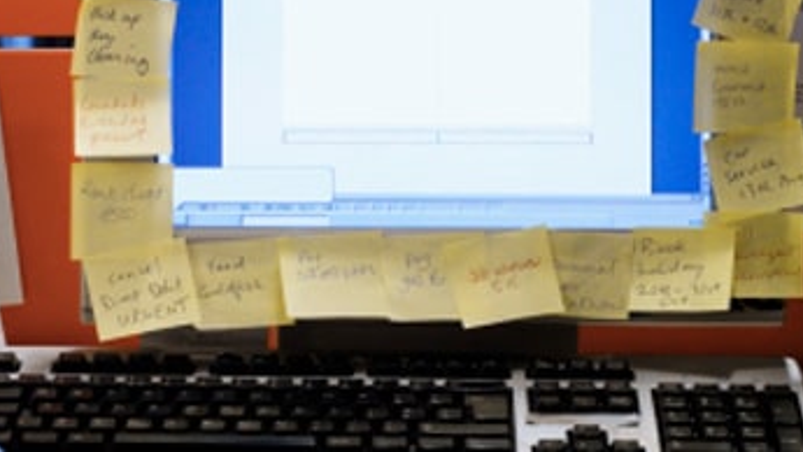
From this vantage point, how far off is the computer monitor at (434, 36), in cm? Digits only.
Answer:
238.8
